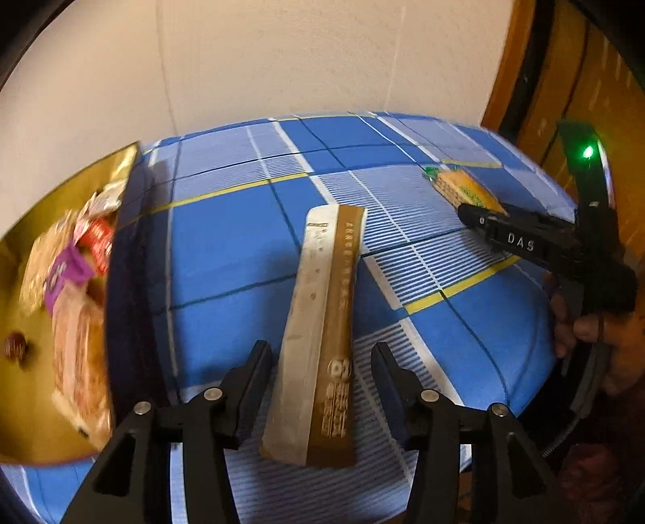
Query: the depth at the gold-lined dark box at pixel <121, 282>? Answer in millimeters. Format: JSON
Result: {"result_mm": 96}
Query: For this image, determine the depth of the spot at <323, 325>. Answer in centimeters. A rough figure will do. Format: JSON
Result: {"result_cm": 12}
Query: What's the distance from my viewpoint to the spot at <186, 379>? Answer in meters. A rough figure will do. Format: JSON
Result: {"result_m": 0.11}
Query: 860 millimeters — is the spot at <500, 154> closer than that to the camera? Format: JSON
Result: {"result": true}
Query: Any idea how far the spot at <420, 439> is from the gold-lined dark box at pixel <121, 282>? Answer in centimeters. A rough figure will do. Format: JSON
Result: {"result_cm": 14}
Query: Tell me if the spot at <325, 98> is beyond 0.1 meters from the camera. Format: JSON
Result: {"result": true}
